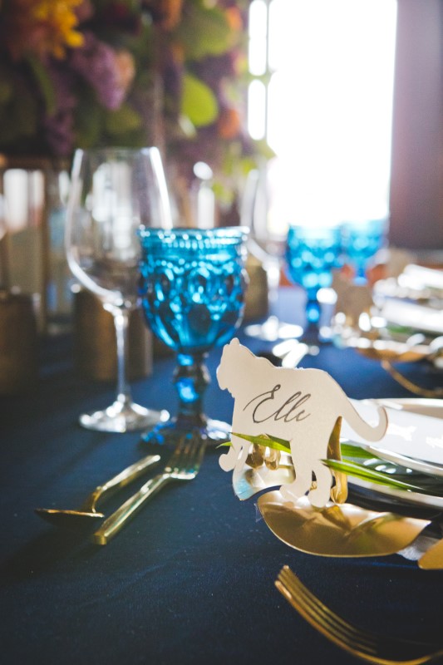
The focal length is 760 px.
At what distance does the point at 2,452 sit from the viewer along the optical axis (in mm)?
685

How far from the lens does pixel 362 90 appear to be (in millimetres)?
4223

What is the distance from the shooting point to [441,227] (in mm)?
4121

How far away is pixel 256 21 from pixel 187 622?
4075 mm

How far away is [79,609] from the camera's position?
0.40 meters

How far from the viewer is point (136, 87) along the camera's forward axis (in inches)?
49.9

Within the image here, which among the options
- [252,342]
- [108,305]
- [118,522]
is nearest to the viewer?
[118,522]

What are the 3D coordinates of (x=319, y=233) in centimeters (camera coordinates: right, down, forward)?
(15, -15, 116)

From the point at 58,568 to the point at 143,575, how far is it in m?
0.05

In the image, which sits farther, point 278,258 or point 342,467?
point 278,258

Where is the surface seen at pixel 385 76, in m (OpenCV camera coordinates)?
(0.88, -1.37, 4.09)

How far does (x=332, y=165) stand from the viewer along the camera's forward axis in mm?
4430

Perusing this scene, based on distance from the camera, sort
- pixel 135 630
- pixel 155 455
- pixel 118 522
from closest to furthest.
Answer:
pixel 135 630, pixel 118 522, pixel 155 455

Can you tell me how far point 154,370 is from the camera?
3.37 ft

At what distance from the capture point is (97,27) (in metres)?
1.16

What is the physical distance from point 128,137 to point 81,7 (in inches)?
9.1

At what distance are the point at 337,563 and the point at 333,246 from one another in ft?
2.55

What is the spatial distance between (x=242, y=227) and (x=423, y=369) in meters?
0.46

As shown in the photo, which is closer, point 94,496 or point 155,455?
point 94,496

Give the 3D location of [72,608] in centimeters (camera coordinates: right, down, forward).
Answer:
(-8, 15, 40)

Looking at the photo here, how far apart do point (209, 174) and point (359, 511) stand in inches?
50.9

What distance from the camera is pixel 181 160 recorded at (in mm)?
1473

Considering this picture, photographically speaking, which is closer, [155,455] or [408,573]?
[408,573]
